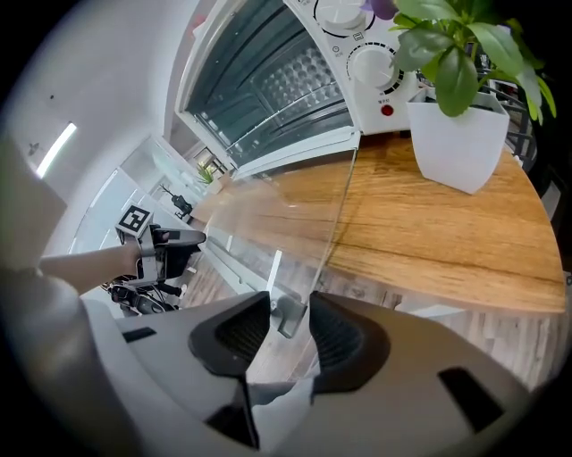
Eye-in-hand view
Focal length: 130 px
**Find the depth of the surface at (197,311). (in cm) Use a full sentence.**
Along the camera's viewing axis, the surface at (197,311) is 6cm out.

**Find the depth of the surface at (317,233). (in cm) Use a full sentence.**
Along the camera's viewing axis, the surface at (317,233) is 12cm out.

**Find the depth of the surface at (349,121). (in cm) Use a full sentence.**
Along the camera's viewing axis, the surface at (349,121) is 14cm out.

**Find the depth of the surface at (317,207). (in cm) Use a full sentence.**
Along the camera's viewing axis, the surface at (317,207) is 14cm out.

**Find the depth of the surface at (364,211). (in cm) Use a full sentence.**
Along the camera's viewing axis, the surface at (364,211) is 10cm out.

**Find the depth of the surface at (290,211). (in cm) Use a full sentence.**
Along the camera's viewing axis, the surface at (290,211) is 16cm out.

